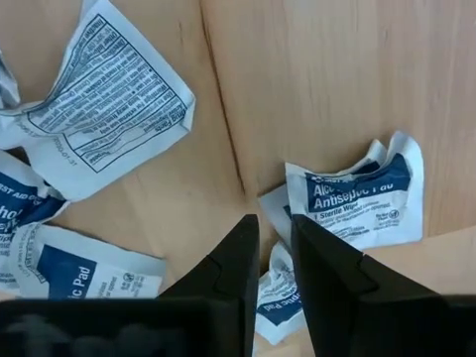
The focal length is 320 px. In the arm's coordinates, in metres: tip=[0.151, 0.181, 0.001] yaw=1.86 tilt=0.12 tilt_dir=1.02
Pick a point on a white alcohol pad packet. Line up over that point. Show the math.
White alcohol pad packet: pixel (278, 282)
Spot straight below the gripper: (278, 214)
Error right in the picture ≈ 0.001 m
Error up in the picture ≈ -0.028 m
Picture right, in the arm's axes = (cos(yaw), sin(yaw)) = (cos(1.86), sin(1.86)) = (-0.285, 0.958)
Picture up, in the arm's axes = (-sin(yaw), cos(yaw)) = (-0.958, -0.285)
Move = error right × picture right + error up × picture up = 0.001 × (-0.285, 0.958) + (-0.028) × (-0.958, -0.285) = (0.027, 0.009) m
Target = tip + move = (0.151, 0.181) + (0.027, 0.009) = (0.178, 0.190) m
Length of the move = √(0.027² + 0.009²) = 0.028 m
Lined up already (within 0.02 m)? 0.028 ≥ 0.02, so no
